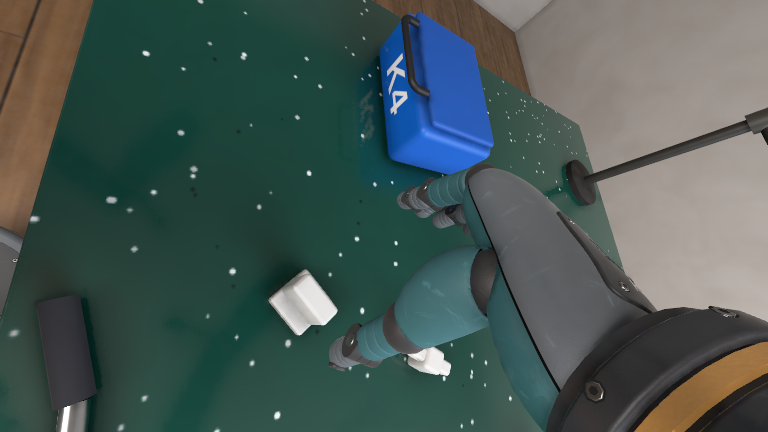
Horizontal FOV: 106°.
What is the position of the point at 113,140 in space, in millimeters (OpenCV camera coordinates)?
(-249, -69, 267)

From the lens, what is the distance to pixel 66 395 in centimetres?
19.6

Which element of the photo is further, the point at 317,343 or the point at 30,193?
the point at 30,193

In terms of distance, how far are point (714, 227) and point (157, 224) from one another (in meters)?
2.630

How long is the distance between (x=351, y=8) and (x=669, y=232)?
2413 millimetres

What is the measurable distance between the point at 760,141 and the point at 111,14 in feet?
8.982

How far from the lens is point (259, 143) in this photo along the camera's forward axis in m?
0.345

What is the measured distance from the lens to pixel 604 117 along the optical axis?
7.446 feet

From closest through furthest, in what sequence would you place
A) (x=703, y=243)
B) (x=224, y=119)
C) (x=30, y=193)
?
(x=224, y=119) < (x=30, y=193) < (x=703, y=243)

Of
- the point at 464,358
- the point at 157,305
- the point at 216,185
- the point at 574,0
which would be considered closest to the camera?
the point at 157,305

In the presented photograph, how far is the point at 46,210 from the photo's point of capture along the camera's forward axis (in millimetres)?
231

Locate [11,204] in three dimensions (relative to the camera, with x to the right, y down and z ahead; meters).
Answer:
(-0.931, -0.029, 0.726)

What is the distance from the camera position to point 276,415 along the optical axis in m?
0.278

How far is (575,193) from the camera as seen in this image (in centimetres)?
81.9

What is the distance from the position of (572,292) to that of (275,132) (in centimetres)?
36.2

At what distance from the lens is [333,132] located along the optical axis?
0.411 meters

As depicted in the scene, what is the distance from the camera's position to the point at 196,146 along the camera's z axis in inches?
12.02

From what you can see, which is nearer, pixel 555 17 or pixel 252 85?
pixel 252 85

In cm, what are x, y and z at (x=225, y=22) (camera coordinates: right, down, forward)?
(-19.9, -24.3, 36.5)

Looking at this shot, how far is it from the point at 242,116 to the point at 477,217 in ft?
1.081

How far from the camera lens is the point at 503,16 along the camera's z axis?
284.5 cm

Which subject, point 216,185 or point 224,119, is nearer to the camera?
point 216,185

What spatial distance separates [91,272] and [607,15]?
334.6cm
